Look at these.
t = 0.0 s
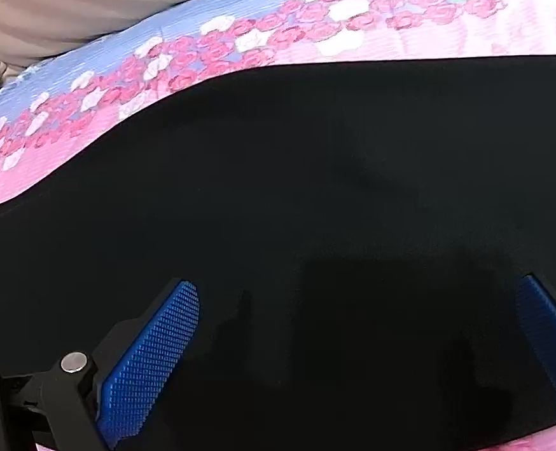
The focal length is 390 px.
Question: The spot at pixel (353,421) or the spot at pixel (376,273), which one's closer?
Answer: The spot at pixel (353,421) sits closer.

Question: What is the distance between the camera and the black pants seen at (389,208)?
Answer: I'd estimate 6.6 inches.

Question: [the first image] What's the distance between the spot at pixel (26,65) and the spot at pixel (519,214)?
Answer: 27.8 inches or so.

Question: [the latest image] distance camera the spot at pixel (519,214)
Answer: 5.6 inches.

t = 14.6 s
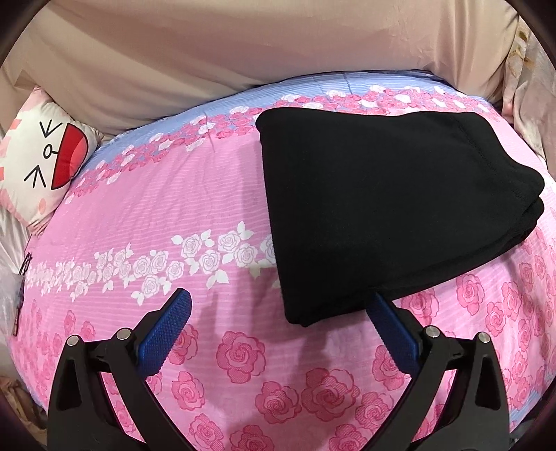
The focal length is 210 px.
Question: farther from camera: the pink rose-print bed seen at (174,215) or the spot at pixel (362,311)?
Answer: The pink rose-print bed seen at (174,215) is further.

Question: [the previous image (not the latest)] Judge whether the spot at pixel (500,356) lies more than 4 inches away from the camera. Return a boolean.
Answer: True

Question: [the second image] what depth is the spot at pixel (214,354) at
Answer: Looks like 5.2 inches.

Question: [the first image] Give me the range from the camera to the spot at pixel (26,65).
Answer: About 20.7 inches.

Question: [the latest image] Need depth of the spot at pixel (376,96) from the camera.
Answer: About 12.9 inches from the camera.

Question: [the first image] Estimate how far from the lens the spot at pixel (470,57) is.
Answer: About 7.8 inches.

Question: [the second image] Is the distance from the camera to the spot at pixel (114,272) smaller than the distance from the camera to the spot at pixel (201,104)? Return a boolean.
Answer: True

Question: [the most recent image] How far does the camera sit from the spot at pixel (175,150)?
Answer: That's 12.5 inches.

